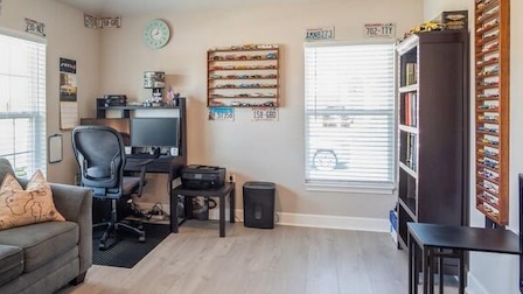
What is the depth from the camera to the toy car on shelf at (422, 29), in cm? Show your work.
Opposite edges: (403, 34), (446, 26)
True size across the line of sight ≈ 31.0 cm
Apparent size = √((446 - 403)² + (34 - 26)²) = 44 px
Focal length ≈ 390 px
Depth = focal length · true size / apparent size = 390 · 31.0 / 44 = 274.8 cm
